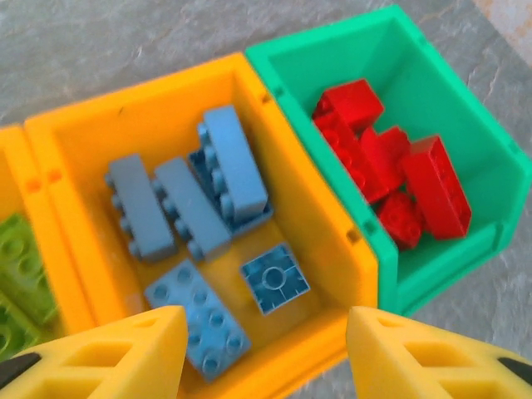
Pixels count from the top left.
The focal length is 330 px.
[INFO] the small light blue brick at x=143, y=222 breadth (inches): 0.9
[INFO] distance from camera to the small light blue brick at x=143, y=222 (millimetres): 190
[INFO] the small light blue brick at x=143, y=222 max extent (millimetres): 67
